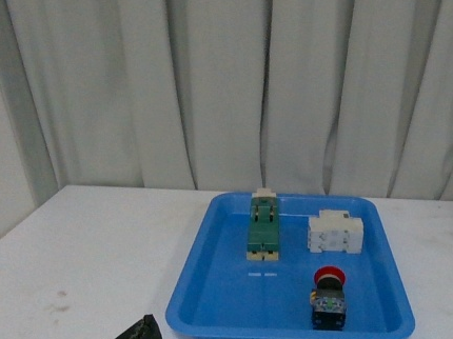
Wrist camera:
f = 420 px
State the lateral offset of the button @ (328, 297) with respect to the gripper tips.
=> Right 0.040 metres
What is the distance between the camera and the button @ (328, 297)?
=> 0.475 metres
